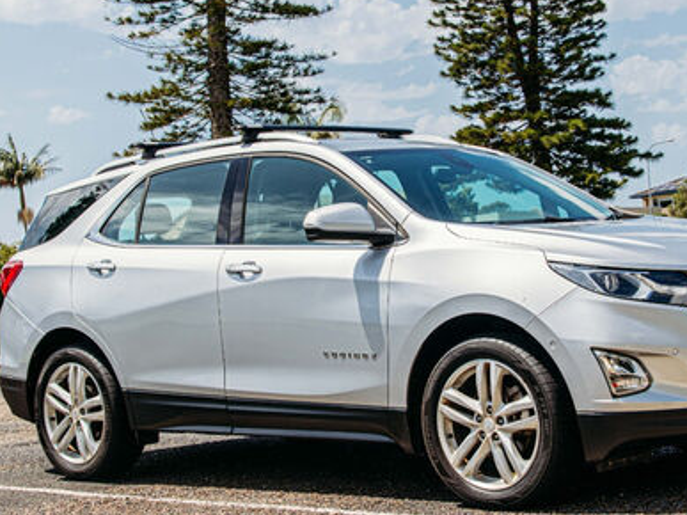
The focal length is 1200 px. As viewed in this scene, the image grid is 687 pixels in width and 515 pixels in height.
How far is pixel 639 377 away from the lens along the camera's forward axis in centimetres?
515

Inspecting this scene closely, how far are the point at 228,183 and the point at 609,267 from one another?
95.1 inches

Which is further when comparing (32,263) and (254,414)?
(32,263)

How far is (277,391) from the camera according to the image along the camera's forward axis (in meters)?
6.24

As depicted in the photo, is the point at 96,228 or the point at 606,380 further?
the point at 96,228

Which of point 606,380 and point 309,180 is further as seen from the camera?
point 309,180

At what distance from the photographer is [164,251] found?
690 centimetres

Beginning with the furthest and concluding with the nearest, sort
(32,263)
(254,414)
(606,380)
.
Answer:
(32,263), (254,414), (606,380)

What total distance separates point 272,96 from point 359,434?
28987mm

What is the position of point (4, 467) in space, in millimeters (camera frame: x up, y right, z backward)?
(-1398, -2246, -8141)

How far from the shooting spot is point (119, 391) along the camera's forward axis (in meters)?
7.03

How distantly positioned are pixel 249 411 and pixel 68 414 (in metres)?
1.48

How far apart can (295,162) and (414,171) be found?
0.67 metres

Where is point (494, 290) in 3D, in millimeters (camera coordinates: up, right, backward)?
(-148, 682, -5414)

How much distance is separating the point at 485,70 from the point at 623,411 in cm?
3894

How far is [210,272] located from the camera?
6555 mm

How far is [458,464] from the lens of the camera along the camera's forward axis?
5.57 metres

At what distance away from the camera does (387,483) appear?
651cm

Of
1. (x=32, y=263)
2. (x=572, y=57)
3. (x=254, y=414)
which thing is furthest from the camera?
(x=572, y=57)

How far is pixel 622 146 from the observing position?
4469 cm

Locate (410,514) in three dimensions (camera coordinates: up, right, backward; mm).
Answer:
(-1220, 320, -5697)

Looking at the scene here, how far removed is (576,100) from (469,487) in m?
39.3

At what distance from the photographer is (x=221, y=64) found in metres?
33.5
